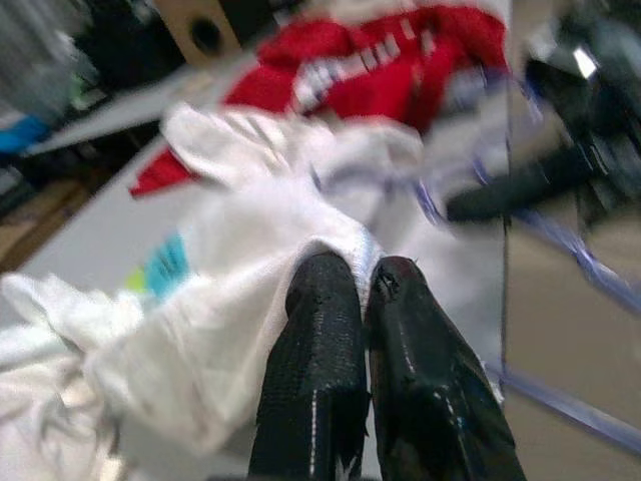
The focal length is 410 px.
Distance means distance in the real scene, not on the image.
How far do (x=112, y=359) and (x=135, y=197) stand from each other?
487mm

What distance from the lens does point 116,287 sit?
0.490 metres

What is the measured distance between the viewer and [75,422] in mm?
311

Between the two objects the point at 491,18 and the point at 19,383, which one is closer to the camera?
the point at 19,383

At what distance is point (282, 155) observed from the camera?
1.682ft

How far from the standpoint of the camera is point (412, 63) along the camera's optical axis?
0.464 m

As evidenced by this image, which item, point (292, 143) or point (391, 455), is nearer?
point (391, 455)

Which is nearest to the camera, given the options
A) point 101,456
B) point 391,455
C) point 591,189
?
point 391,455

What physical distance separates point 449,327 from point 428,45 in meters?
0.469

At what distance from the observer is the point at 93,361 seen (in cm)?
26.5

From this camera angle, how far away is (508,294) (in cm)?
28.7

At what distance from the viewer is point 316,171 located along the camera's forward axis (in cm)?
36.7

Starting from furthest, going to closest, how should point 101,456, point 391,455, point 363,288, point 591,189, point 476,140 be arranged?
point 476,140
point 101,456
point 591,189
point 363,288
point 391,455

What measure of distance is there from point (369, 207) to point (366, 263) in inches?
11.22

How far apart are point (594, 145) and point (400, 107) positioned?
0.289m

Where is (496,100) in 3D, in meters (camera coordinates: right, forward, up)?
(0.209, 0.486, 0.169)

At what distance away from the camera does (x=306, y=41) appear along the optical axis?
1.947 feet

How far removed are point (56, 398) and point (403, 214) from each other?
0.330 meters

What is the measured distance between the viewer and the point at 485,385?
63 millimetres

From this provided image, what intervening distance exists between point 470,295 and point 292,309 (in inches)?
9.91

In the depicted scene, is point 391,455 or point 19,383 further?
point 19,383

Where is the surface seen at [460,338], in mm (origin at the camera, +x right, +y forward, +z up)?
(23, 67, -16)

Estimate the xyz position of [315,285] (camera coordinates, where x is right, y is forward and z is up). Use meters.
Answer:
(-0.001, 0.076, -0.008)
